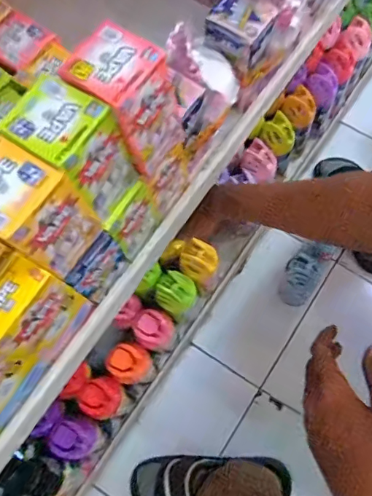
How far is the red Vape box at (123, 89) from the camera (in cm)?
34.1
